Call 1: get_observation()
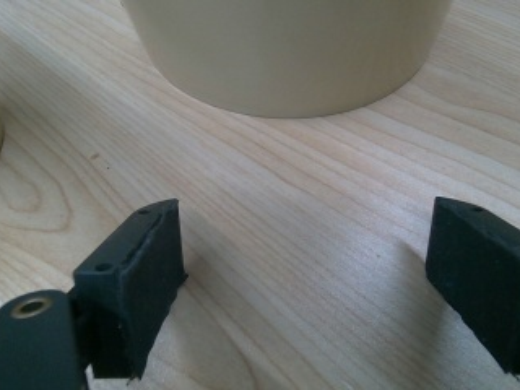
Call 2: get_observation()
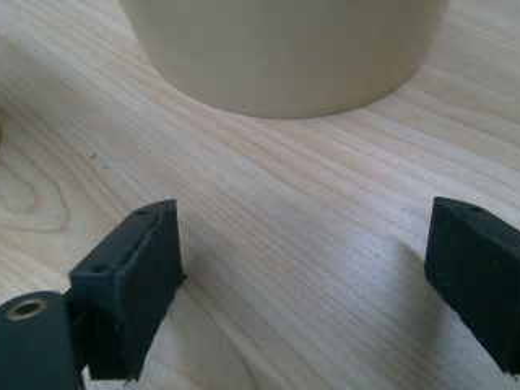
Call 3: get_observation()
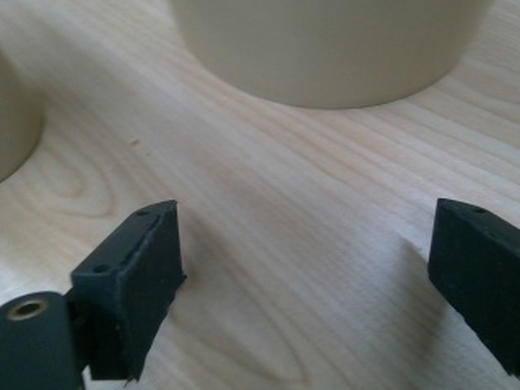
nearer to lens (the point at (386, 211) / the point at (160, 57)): The point at (386, 211)
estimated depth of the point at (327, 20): 9.9 centimeters
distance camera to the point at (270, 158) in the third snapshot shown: 12.2 centimeters
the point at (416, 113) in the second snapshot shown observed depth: 13.1 centimeters
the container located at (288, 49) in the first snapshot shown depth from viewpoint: 10.6 centimeters
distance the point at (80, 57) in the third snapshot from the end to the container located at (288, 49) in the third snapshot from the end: 9.9 centimeters
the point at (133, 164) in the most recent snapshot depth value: 12.3 centimeters
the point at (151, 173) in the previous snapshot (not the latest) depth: 12.2 centimeters
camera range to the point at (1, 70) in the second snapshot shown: 15.0 centimeters
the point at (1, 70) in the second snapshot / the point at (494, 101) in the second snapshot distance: 20.0 centimeters
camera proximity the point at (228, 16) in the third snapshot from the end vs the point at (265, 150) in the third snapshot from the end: The point at (228, 16) in the third snapshot from the end
